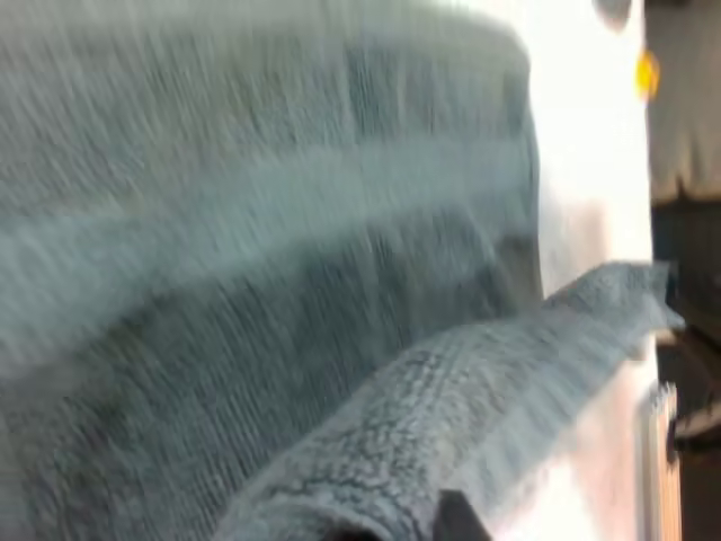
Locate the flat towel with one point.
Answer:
(283, 225)

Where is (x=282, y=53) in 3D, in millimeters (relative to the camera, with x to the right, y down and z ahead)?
(-22, -54, 163)

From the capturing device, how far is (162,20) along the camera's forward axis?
0.463 ft

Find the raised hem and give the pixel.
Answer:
(451, 384)

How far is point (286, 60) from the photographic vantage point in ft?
0.518

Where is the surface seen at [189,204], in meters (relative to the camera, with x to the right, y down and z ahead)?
(-0.029, -0.012, 0.107)

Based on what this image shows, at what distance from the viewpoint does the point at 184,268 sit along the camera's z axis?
0.107 metres

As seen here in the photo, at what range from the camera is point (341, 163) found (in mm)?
140

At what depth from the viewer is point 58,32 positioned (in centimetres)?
12.2

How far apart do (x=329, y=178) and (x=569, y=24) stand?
0.276 meters

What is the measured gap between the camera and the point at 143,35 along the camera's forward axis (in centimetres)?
13.7

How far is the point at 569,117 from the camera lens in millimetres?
362

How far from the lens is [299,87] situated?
0.440 feet
